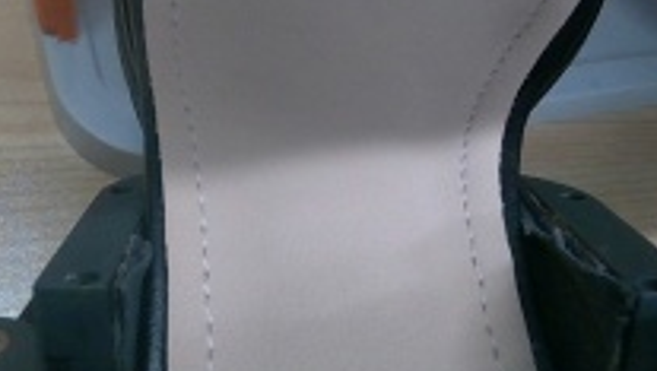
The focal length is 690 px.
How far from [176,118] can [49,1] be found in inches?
2.57

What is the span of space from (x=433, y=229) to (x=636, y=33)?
0.148 meters

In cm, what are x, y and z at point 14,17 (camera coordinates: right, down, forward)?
(-7.0, -3.7, 15.1)

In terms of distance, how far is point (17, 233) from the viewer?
0.133 metres

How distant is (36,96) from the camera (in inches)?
5.74

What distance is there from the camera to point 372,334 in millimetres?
80

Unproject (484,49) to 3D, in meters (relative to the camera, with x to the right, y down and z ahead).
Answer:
(0.021, -0.018, 0.097)

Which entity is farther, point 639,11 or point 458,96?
point 639,11

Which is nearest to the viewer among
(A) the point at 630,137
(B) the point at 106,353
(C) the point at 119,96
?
(B) the point at 106,353

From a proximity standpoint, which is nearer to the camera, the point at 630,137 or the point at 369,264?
the point at 369,264

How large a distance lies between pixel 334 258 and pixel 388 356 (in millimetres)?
13

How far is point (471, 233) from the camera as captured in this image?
0.087 meters

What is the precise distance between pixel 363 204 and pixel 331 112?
0.013 metres

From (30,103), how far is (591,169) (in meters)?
0.143

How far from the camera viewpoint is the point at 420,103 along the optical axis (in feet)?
0.303

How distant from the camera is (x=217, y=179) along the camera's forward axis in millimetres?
87

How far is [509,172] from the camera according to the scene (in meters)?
0.092

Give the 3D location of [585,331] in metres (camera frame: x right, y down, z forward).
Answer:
(0.029, 0.017, 0.079)

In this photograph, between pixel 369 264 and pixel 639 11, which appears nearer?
pixel 369 264

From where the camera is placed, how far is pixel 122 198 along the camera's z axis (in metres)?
0.094

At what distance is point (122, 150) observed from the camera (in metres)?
0.136

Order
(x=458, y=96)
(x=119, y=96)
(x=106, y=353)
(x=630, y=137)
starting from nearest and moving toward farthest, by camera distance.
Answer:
(x=106, y=353)
(x=458, y=96)
(x=119, y=96)
(x=630, y=137)

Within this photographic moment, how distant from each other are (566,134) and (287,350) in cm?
13.8
